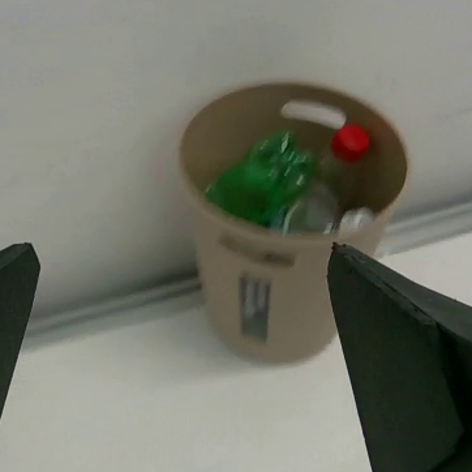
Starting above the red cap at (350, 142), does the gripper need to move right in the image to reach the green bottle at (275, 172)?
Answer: no
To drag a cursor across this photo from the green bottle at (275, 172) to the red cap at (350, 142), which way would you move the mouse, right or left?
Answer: right
